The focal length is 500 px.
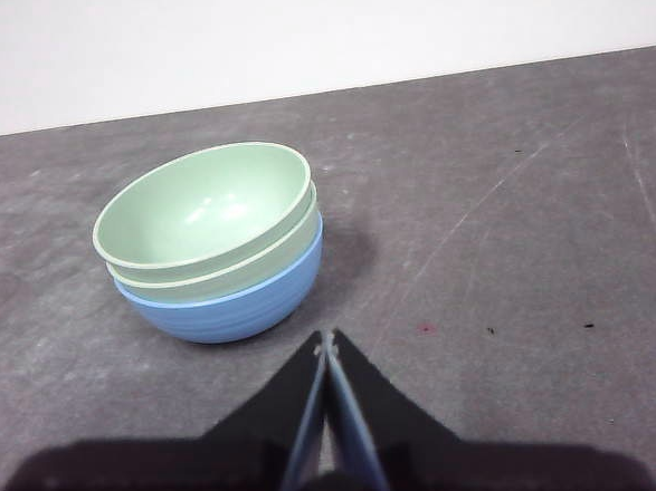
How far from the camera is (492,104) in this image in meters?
0.59

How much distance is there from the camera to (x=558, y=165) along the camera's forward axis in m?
0.44

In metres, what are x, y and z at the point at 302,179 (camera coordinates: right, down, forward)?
(-0.016, -0.042, 0.320)

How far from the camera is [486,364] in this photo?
0.903ft

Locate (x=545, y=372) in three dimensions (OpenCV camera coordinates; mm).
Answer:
(114, 66, 264)

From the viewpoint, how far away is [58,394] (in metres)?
0.31

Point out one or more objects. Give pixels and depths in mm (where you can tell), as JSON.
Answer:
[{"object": "blue ribbed bowl", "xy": [230, 304], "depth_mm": 280}, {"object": "table", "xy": [497, 227], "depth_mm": 382}, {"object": "stacked bowls", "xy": [209, 242]}]

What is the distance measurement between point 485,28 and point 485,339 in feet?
1.76

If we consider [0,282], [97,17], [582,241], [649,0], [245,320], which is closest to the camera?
[245,320]

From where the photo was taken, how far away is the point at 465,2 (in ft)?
2.18

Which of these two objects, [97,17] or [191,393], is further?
[97,17]

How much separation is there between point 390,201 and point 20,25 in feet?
2.19

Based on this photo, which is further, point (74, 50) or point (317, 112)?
point (74, 50)

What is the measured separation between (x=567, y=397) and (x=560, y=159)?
27.0 cm

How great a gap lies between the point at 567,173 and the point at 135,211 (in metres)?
0.35

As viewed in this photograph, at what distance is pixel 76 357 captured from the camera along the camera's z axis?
1.114 ft

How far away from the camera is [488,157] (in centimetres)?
48.0

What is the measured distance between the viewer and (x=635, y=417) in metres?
0.23
